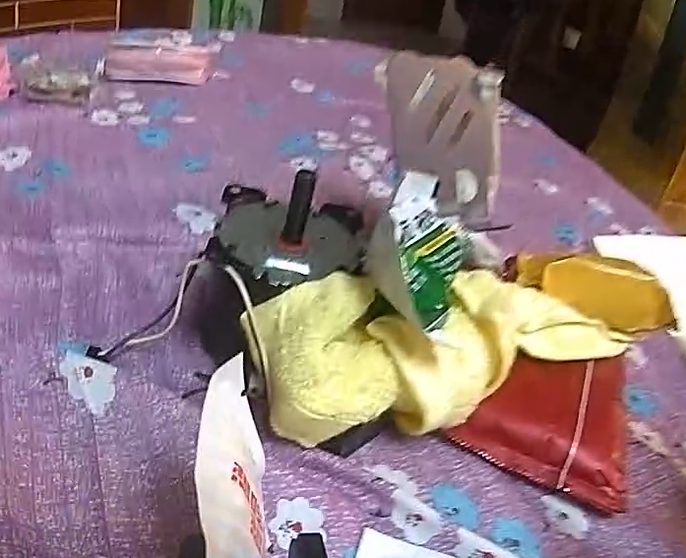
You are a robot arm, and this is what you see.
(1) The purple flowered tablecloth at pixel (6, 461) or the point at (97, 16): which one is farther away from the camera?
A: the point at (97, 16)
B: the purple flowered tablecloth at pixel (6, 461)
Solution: A
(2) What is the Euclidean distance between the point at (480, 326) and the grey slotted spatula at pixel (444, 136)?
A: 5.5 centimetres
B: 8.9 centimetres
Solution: B
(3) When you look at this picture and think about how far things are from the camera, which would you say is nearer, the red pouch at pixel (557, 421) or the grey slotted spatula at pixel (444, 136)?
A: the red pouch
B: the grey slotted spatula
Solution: A
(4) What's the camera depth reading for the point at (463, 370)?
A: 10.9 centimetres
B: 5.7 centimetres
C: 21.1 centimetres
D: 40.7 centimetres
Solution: C
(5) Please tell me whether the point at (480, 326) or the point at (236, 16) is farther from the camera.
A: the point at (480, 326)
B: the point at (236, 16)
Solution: B
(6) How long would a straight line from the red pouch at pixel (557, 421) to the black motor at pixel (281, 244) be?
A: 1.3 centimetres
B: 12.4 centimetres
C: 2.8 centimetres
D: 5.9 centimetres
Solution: B
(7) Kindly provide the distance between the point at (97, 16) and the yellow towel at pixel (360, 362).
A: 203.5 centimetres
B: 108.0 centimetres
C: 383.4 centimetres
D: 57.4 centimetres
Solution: B
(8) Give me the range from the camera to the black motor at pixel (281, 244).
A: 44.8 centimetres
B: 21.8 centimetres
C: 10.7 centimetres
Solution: B
